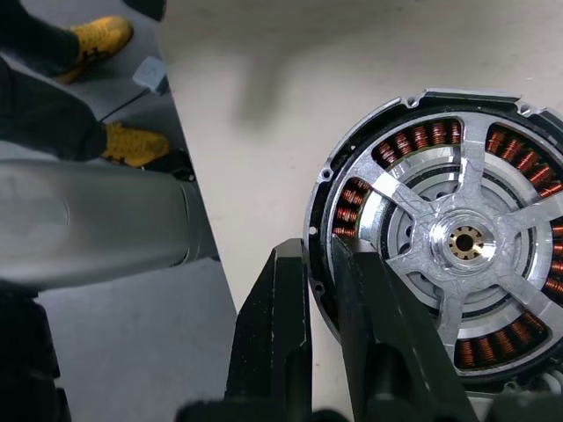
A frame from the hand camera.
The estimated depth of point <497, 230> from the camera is 9.4 centimetres.
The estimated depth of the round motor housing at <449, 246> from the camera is 9.6 centimetres.
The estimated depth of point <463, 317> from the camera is 9.7 centimetres.
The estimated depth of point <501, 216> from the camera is 9.4 centimetres.
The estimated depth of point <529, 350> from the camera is 9.3 centimetres.
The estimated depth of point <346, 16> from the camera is 14.4 centimetres.
